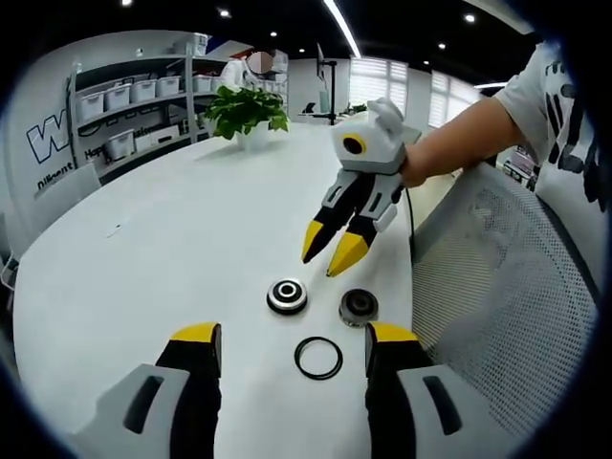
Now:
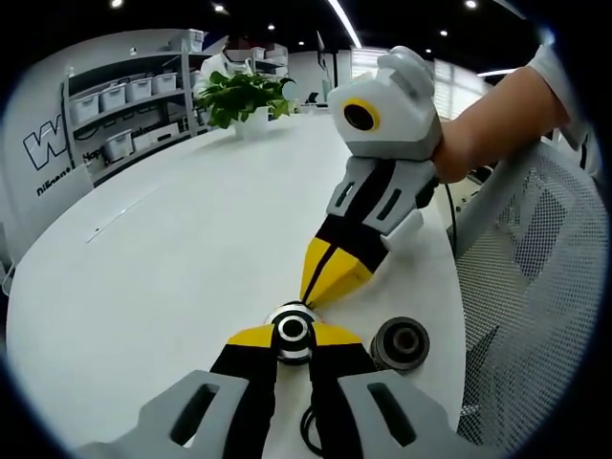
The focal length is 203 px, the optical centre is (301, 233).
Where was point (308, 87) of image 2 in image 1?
[306, 97]
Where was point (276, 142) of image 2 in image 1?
[275, 155]
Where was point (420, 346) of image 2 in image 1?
[371, 306]
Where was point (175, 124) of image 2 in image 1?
[176, 127]
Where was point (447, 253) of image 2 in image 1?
[405, 252]
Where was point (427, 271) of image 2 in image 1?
[386, 263]
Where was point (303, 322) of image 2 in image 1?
[293, 286]
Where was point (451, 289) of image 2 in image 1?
[404, 277]
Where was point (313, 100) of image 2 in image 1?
[310, 110]
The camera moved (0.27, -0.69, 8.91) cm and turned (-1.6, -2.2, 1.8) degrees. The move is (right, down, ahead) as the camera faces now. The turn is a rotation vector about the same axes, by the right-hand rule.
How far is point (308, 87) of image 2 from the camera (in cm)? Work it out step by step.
Same point in image 1: (306, 97)
Lens distortion: too large to triangulate
Estimated depth ≈ 395.9 cm
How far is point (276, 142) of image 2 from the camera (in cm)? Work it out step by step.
Same point in image 1: (275, 155)
Lens distortion: too large to triangulate
Estimated depth ≈ 62.5 cm
